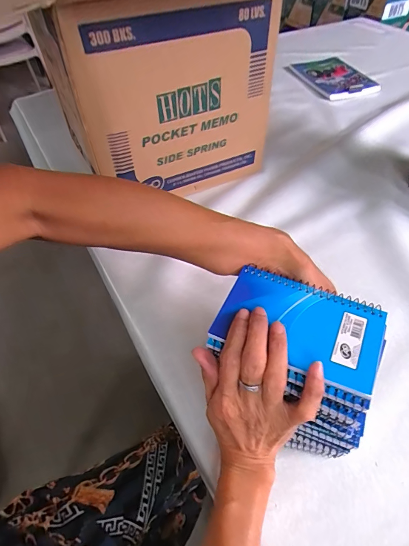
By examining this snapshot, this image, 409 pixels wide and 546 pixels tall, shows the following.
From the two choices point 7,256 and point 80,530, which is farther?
point 7,256

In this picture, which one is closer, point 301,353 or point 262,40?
point 301,353

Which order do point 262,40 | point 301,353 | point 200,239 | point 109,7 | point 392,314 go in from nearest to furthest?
1. point 301,353
2. point 200,239
3. point 109,7
4. point 392,314
5. point 262,40

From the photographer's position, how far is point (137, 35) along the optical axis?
1.409 ft

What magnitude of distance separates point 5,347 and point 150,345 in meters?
1.208

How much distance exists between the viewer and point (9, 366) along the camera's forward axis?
136.3 centimetres

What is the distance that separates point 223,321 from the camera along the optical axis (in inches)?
11.02

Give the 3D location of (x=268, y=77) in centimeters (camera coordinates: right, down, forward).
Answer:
(10.1, -30.4, 54.9)

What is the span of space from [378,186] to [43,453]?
4.645ft

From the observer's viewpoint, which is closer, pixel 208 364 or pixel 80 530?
pixel 208 364

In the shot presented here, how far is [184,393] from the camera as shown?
1.295 ft

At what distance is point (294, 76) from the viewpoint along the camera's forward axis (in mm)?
984

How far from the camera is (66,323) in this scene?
1.378 metres

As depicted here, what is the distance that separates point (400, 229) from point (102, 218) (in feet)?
1.620

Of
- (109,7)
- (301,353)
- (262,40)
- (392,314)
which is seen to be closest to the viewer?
(301,353)

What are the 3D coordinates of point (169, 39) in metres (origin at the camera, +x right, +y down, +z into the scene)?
(-0.042, -0.290, 0.450)

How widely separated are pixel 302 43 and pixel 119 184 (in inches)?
46.70

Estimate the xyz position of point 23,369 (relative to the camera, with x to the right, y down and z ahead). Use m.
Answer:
(-0.716, 0.386, 1.361)

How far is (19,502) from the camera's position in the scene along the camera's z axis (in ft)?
1.620

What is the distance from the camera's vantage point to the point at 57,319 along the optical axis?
1376 millimetres

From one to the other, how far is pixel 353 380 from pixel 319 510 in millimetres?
163

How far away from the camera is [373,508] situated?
1.004 feet

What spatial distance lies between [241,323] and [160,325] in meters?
0.206
